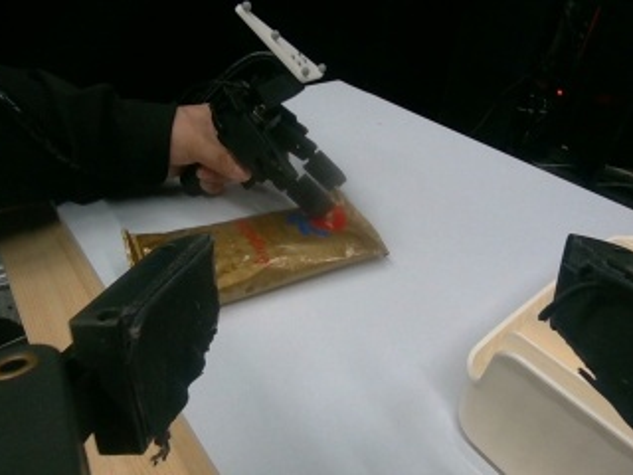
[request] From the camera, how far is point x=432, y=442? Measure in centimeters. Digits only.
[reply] 24.1
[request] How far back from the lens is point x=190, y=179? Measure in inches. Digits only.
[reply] 16.5
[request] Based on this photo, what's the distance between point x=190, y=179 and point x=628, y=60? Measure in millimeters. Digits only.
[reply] 1983
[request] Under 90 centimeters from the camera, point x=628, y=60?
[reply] no
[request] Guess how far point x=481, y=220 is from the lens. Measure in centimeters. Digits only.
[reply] 43.0
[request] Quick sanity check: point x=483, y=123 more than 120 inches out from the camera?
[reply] no
